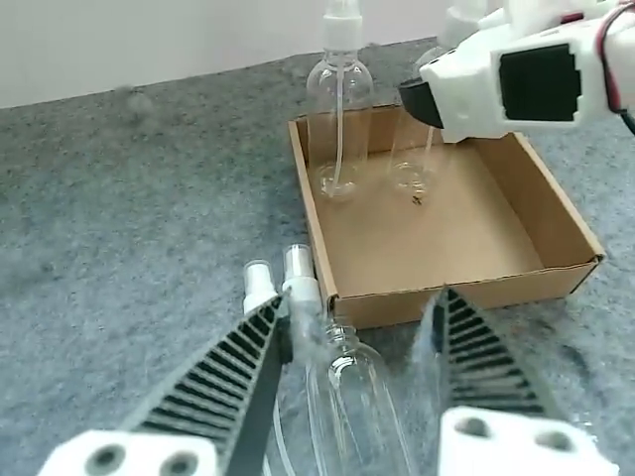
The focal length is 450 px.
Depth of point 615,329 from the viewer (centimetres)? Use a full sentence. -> From the viewpoint of this photo, point 615,329 is 25.8 centimetres away.
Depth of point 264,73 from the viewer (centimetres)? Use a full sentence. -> From the viewpoint of this photo, point 264,73 is 42.5 centimetres away.
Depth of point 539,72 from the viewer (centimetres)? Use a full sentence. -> From the viewpoint of this photo, point 539,72 is 17.1 centimetres away.
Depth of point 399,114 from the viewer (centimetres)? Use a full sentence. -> From the viewpoint of this photo, point 399,114 is 33.0 centimetres away.
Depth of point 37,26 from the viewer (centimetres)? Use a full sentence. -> From the viewpoint of this photo, point 37,26 is 36.1 centimetres away.
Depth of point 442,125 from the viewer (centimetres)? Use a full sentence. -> From the viewpoint of this photo, point 442,125 is 22.0 centimetres away.
